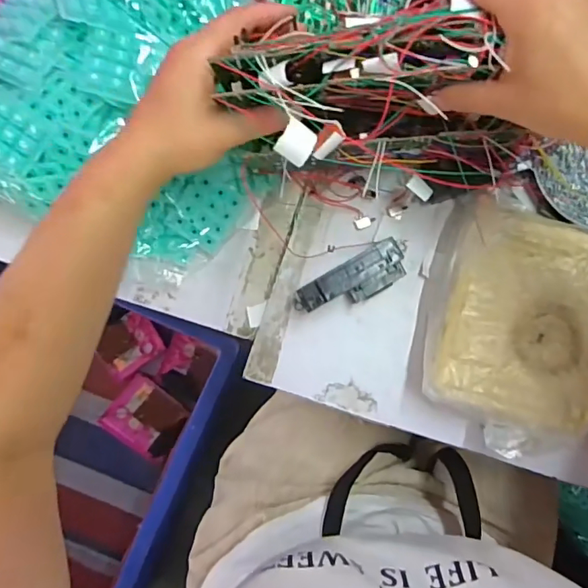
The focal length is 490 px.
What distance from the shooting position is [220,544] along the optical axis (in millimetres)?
521

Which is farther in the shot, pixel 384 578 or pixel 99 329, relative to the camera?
pixel 99 329

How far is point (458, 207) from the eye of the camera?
1.460ft

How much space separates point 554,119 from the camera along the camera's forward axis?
276 mm

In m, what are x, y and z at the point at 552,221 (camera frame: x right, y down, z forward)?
(0.230, -0.065, 0.422)

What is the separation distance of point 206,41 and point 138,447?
97.3cm

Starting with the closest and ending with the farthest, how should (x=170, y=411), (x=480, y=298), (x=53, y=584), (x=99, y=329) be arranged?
(x=53, y=584)
(x=99, y=329)
(x=480, y=298)
(x=170, y=411)

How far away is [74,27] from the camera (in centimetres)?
40.7

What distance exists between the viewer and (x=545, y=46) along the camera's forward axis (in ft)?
0.841

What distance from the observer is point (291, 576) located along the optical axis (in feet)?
1.026

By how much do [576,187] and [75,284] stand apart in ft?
1.385

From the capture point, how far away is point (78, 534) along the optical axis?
109.6cm

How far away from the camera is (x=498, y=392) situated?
0.410m

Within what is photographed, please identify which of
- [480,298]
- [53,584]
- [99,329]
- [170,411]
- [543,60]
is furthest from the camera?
[170,411]

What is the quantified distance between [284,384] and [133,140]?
0.242 m

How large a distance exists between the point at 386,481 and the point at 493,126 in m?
0.370

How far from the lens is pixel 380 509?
468 millimetres

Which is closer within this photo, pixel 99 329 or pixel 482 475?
pixel 99 329

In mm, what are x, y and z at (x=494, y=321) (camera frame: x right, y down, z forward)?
(176, 24, 419)

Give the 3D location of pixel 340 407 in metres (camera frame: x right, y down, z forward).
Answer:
(0.044, 0.104, 0.451)

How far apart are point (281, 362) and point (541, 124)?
0.935 feet

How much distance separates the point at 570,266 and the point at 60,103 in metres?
0.440

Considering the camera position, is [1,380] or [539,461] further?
[539,461]
